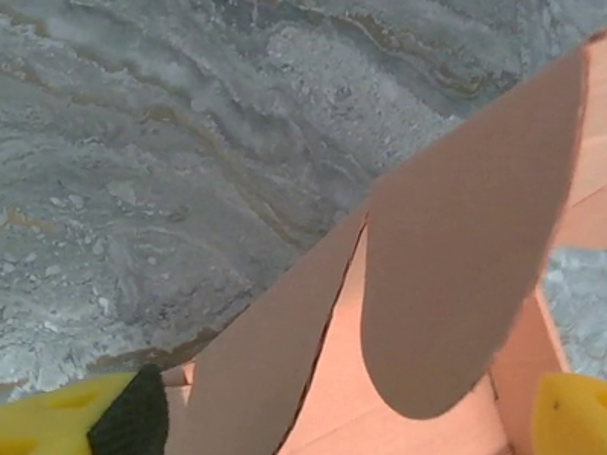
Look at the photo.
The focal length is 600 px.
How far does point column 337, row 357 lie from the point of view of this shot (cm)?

approx. 23.6 centimeters

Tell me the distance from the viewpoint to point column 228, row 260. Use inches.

approx. 8.8 inches

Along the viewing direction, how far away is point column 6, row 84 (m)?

approx. 0.200 meters

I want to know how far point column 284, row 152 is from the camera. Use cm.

approx. 24.7 centimeters

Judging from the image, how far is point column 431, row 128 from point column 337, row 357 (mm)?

approx. 125 millimeters

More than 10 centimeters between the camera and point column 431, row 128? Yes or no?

yes

